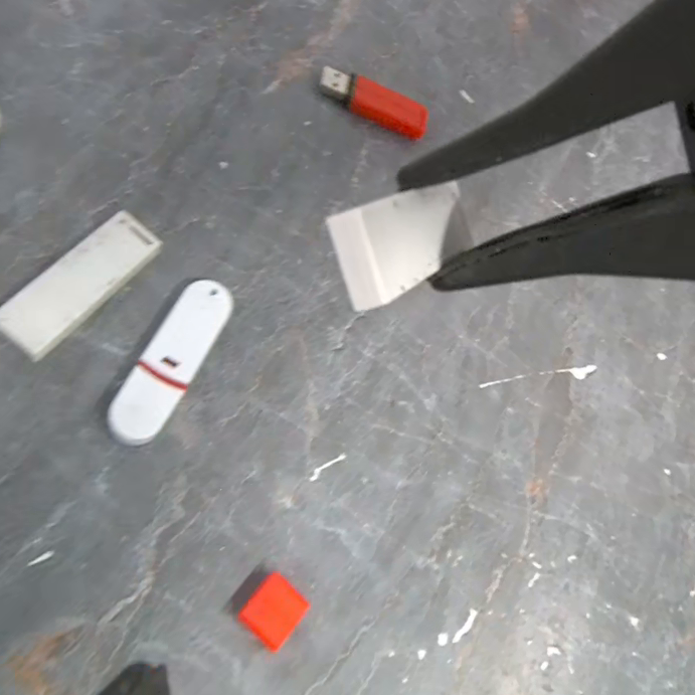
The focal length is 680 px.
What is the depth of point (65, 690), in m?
0.188
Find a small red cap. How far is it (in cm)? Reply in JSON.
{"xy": [273, 611], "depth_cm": 21.2}
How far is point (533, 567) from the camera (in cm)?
26.8
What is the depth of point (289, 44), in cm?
32.1
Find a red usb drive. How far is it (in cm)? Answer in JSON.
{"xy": [373, 103], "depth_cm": 31.8}
